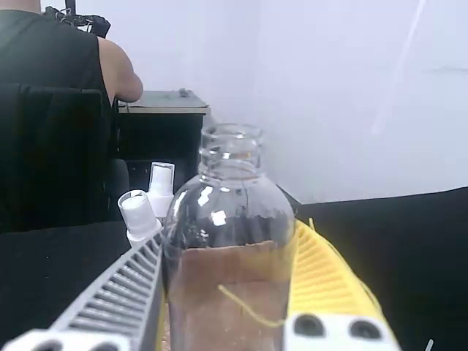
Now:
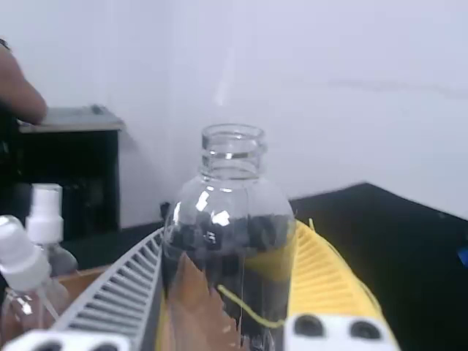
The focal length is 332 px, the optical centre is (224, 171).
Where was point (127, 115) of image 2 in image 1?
[212, 99]
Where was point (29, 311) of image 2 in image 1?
hidden
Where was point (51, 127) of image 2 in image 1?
[143, 109]
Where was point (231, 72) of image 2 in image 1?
[323, 56]
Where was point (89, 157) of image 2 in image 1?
[175, 138]
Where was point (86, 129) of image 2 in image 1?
[174, 112]
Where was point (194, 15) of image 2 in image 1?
out of view
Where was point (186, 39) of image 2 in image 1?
[276, 22]
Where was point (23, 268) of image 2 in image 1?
[145, 238]
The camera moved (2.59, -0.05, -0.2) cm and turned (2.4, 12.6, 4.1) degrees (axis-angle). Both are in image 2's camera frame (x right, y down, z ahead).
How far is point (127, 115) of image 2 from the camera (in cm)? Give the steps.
Same point in image 1: (212, 99)
Lens distortion: small
Without the rotation = (212, 99) rotated by (-2.4, -12.6, -4.1) degrees = (133, 115)
Disparity in x = 133 - 127 = 6 px, too small to triangulate
Estimated depth ~ 170.3 cm
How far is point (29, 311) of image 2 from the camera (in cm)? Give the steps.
Same point in image 1: hidden, so can't triangulate
Estimated depth ~ 20.5 cm
